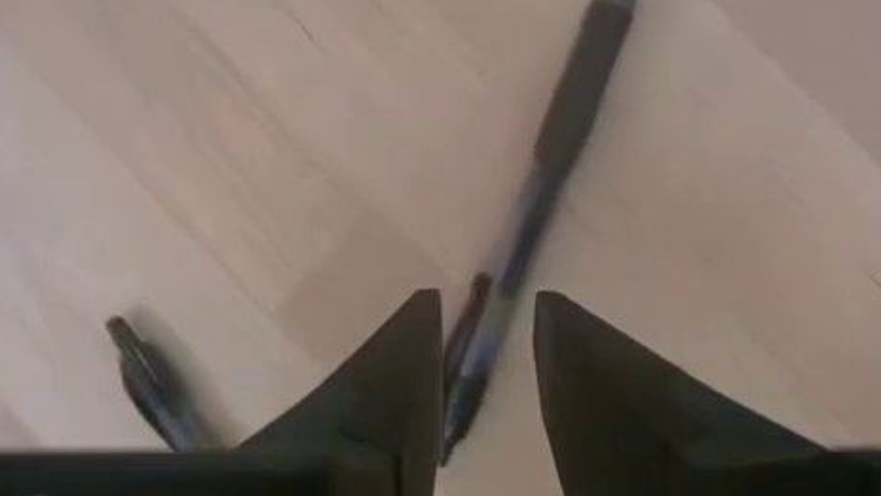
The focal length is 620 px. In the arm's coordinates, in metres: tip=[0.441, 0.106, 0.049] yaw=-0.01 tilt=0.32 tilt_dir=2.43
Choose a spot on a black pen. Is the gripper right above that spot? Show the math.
Black pen: pixel (479, 331)
Going straight down, the gripper lands at: (533, 256)
Offset right in the picture ≈ -0.014 m
Offset up in the picture ≈ -0.021 m
Picture right, in the arm's axes = (cos(yaw), sin(yaw)) = (cos(-0.01), sin(-0.01)) = (1.000, -0.010)
Picture up, in the arm's axes = (-sin(yaw), cos(yaw)) = (0.010, 1.000)
Move = offset right * picture right + offset up * picture up = -0.014 * (1.000, -0.010) + (-0.021) * (0.010, 1.000) = (-0.014, -0.021) m
New position = tip + move = (0.441, 0.106) + (-0.014, -0.021) = (0.427, 0.085) m
Length of the move = sqrt((-0.014)^2 + (-0.021)^2) = 0.025 m
Lined up (within 0.02 m)? 0.025 >= 0.02, so no
